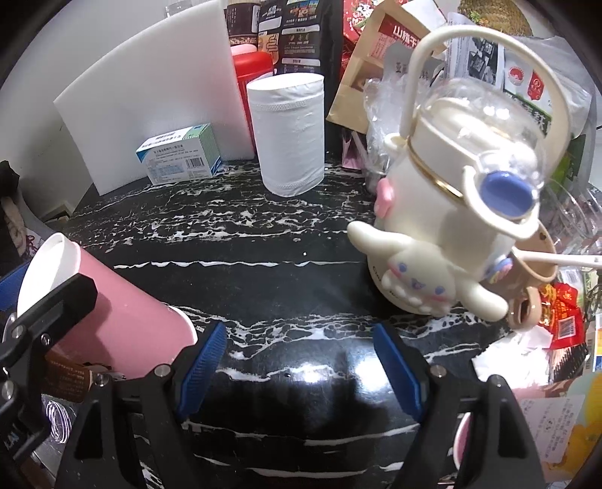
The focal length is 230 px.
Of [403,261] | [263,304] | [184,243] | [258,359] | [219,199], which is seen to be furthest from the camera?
[219,199]

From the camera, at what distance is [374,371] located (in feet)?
0.529

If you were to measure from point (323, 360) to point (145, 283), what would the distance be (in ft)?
0.684

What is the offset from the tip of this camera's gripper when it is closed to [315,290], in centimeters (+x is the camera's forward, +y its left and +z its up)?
(7.5, -1.3, 0.8)

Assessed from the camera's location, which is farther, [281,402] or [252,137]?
[252,137]

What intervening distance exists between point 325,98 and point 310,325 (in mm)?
261

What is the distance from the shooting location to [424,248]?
10.4 cm

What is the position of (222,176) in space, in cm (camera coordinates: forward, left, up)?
(31.1, 11.3, 12.1)

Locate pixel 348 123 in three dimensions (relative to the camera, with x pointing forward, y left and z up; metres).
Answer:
(0.252, -0.062, 0.173)

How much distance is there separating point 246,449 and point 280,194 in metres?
0.269

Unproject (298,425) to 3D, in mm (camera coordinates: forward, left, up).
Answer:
(142, 1, -126)

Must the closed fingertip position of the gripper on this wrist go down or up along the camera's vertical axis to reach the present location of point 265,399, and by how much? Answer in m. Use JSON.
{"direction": "down", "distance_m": 0.073}

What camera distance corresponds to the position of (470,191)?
6.8 centimetres

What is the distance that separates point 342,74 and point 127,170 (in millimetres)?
398

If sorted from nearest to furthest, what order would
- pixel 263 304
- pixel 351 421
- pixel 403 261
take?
pixel 403 261, pixel 351 421, pixel 263 304

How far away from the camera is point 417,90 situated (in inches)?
3.09

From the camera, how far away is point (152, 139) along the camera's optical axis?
10.81 inches

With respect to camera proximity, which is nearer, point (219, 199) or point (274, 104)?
point (274, 104)

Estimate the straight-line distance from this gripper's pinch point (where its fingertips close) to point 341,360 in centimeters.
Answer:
6.8

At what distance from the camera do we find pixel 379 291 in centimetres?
20.0

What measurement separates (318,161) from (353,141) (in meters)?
0.066

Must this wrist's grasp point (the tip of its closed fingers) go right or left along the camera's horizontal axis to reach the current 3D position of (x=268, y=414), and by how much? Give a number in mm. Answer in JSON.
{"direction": "left", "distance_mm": 25}

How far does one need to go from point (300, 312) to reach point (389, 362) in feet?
0.358

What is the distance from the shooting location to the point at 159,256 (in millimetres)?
240

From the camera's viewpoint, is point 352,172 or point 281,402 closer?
point 281,402

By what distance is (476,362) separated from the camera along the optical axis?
0.143 metres

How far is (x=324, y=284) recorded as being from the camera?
207mm
